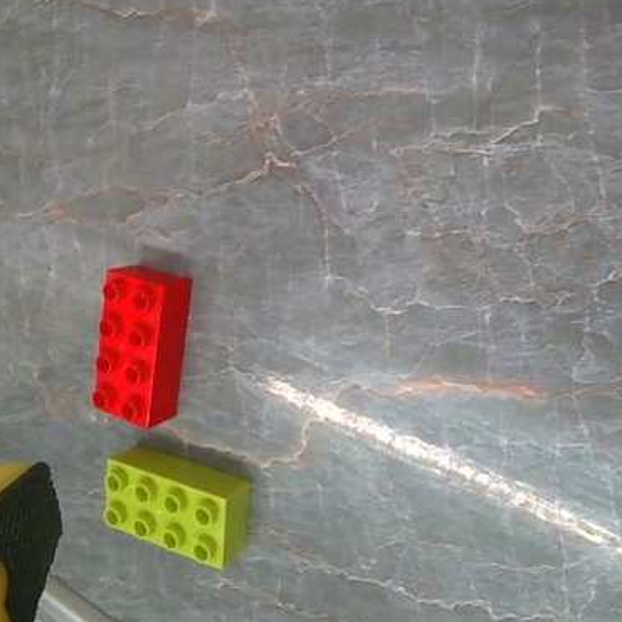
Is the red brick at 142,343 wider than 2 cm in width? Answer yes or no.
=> Yes
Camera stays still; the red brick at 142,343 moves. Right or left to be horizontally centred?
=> Right
